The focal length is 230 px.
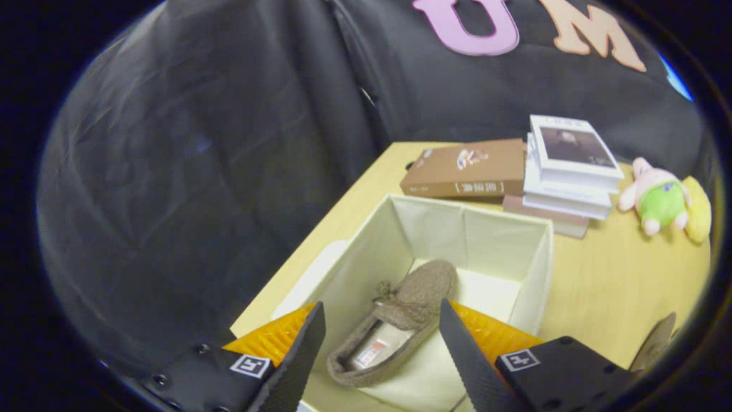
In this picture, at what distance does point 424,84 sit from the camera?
2.298 feet

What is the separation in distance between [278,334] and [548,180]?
1.430 ft

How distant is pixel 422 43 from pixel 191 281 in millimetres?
1075

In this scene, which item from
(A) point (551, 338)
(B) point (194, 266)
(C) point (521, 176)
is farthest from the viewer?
(B) point (194, 266)

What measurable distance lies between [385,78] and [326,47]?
10.32 inches

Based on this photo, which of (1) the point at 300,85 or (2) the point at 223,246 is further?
(1) the point at 300,85

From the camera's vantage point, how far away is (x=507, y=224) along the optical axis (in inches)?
7.97

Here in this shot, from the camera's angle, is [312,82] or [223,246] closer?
[223,246]

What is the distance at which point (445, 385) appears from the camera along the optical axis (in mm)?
189

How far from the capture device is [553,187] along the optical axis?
29.8 cm

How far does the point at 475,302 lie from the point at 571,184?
11.17 inches

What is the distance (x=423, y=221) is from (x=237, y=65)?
0.66m

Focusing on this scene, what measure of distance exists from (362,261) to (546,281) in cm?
19.3

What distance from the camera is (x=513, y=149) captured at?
41.8 cm

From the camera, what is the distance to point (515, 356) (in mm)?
58

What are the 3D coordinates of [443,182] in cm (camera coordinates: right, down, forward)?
(15.3, -5.6, 44.7)

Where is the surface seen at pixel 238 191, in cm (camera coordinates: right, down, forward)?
(-33.4, -4.7, 54.6)

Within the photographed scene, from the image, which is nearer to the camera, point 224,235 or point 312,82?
point 224,235

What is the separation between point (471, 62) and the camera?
556 millimetres

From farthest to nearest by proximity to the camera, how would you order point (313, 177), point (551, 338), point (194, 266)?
point (313, 177)
point (194, 266)
point (551, 338)

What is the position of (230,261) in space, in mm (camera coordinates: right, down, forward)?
(-370, 166, 539)

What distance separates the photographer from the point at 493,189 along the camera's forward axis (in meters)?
0.38

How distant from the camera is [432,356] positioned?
229 millimetres
